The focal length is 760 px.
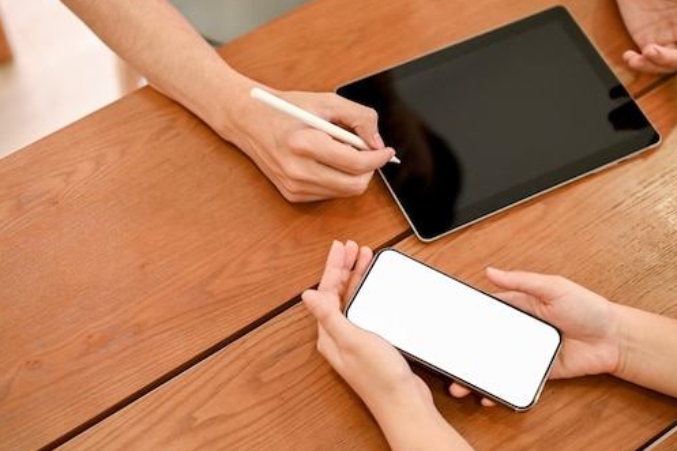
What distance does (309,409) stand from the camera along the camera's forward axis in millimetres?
719

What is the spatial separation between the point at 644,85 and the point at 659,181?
0.14 metres

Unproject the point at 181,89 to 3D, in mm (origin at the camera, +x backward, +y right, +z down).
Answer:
(-873, -180, -157)

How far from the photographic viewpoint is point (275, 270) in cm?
79

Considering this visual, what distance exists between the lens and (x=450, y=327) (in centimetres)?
74

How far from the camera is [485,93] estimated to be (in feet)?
2.87

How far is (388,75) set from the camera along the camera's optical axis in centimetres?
89

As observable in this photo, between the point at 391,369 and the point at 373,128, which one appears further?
the point at 373,128

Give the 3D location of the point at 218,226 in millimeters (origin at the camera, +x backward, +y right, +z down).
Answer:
(-809, -127, 1)

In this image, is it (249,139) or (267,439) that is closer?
(267,439)

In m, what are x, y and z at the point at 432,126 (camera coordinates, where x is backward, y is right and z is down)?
(-0.85, 0.11, -0.11)

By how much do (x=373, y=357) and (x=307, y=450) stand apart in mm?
104

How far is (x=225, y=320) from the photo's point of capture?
76cm

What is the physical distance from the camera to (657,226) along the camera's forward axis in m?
0.81

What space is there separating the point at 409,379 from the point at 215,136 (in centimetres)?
36

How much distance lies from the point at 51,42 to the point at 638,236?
158 centimetres

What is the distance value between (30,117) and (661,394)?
154 centimetres

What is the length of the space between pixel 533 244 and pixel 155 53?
0.49 m

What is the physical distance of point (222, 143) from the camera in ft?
2.83

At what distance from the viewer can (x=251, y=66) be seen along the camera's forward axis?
0.91 m
